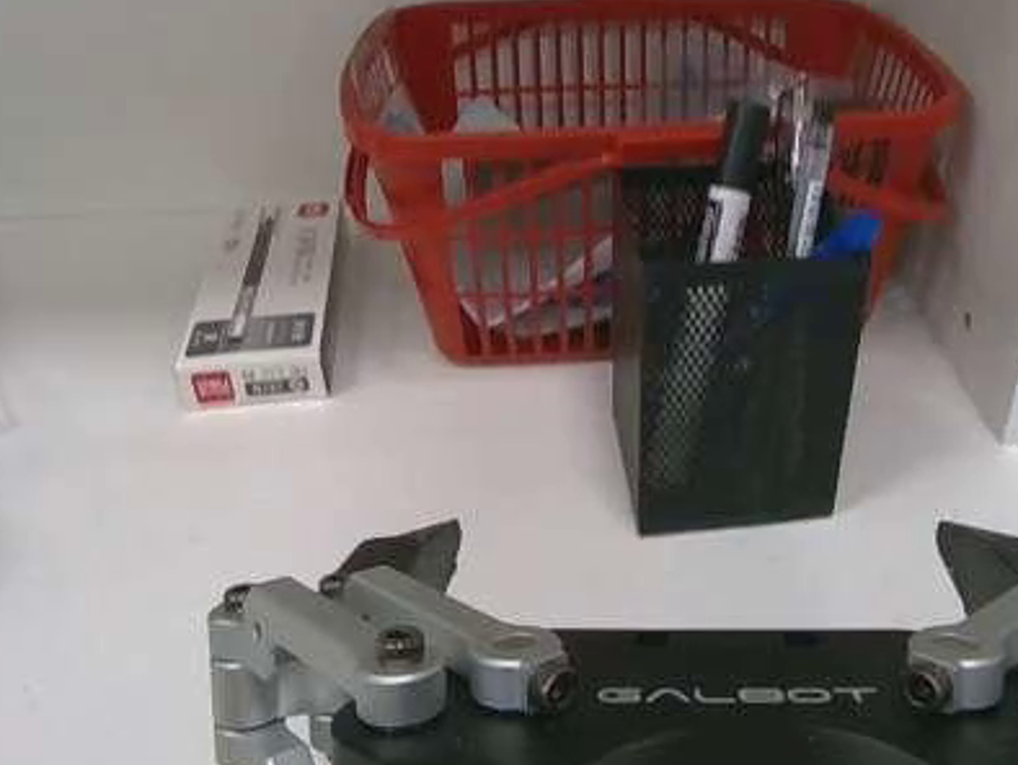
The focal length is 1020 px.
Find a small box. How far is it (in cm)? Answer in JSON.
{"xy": [257, 306], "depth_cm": 42.6}
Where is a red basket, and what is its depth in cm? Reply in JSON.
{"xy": [642, 135], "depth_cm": 36.1}
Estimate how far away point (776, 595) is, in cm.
32.3
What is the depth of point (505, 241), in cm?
39.6
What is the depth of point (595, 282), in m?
0.414
